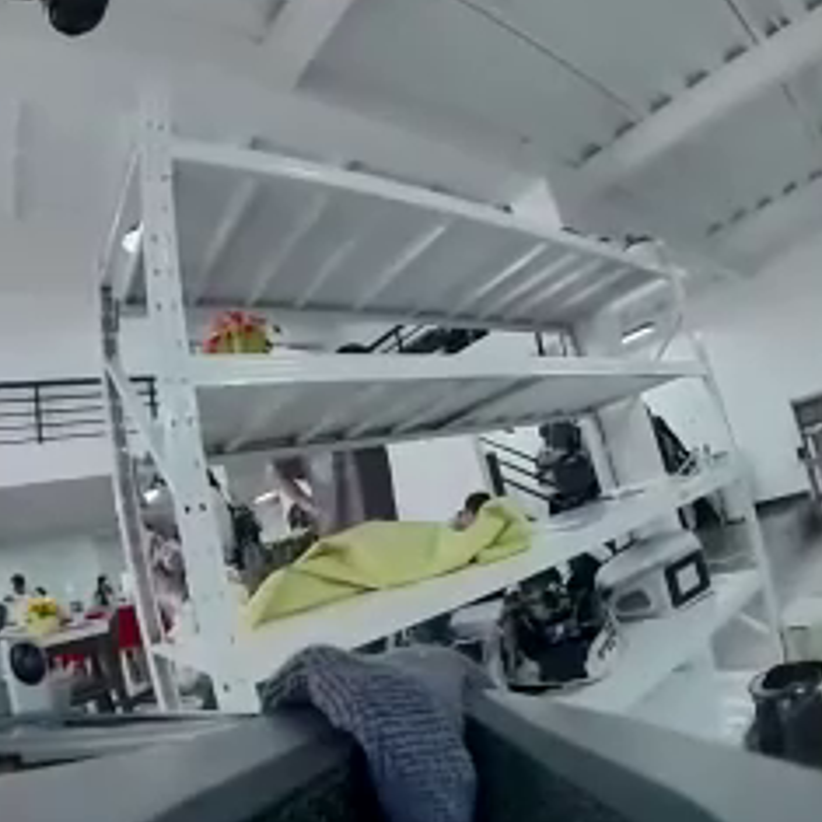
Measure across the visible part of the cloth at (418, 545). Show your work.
Actual size ≈ 54.2 cm
Opposite edges: (259, 587), (527, 518)
Apparent size = √((527 - 259)² + (587 - 518)²) = 277 px
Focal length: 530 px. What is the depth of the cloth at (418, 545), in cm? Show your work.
Depth = focal length × actual size / apparent size = 530 × 54.2 / 277 = 103.7 cm
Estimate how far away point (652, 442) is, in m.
2.275
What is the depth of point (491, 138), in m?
2.401
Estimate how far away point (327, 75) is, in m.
1.790
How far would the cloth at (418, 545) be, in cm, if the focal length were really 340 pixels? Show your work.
Depth = focal length × actual size / apparent size = 340 × 54.2 / 277 = 66.5 cm
